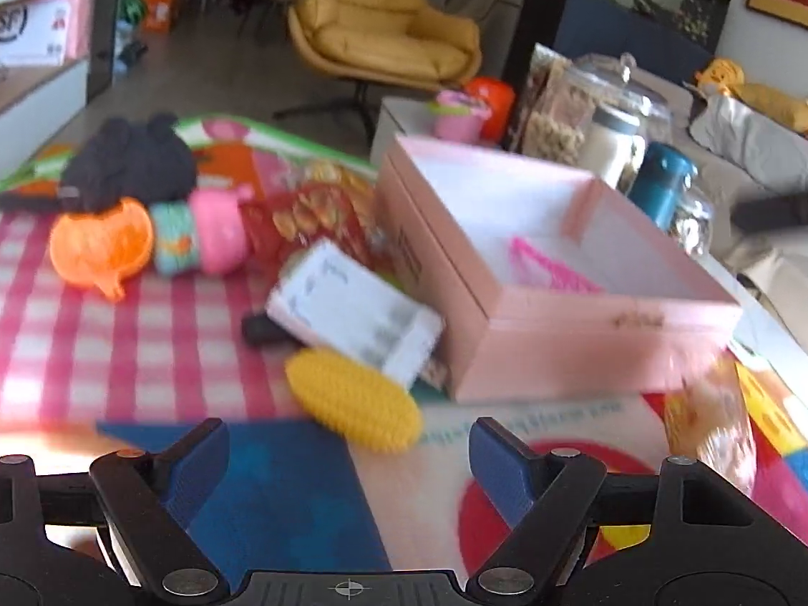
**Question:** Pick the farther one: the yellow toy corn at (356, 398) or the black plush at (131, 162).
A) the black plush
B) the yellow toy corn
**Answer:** A) the black plush

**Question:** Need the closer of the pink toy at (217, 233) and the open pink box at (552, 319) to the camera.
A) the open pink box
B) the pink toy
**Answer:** A) the open pink box

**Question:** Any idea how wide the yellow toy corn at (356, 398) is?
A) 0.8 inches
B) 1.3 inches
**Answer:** B) 1.3 inches

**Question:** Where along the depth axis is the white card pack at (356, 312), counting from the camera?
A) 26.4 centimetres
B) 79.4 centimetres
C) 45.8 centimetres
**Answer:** A) 26.4 centimetres

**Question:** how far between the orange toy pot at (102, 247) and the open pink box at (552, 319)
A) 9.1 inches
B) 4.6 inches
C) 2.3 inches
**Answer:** A) 9.1 inches

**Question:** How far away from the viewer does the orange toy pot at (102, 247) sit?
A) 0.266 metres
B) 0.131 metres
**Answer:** A) 0.266 metres

